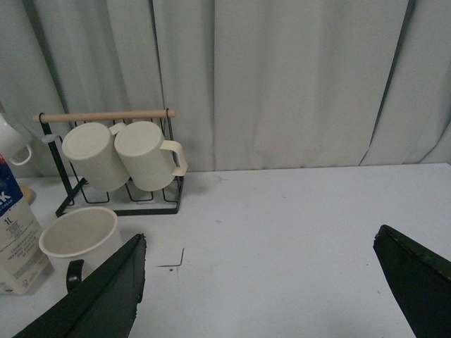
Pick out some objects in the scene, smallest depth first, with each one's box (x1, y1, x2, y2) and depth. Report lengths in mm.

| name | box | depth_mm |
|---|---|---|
| milk carton | [0, 156, 49, 294] | 360 |
| white mug | [39, 206, 123, 282] | 413 |
| white mug | [62, 123, 130, 192] | 419 |
| white mug | [114, 121, 187, 192] | 423 |
| white mug | [0, 113, 32, 165] | 480 |
| black wire dish rack | [34, 109, 184, 217] | 550 |

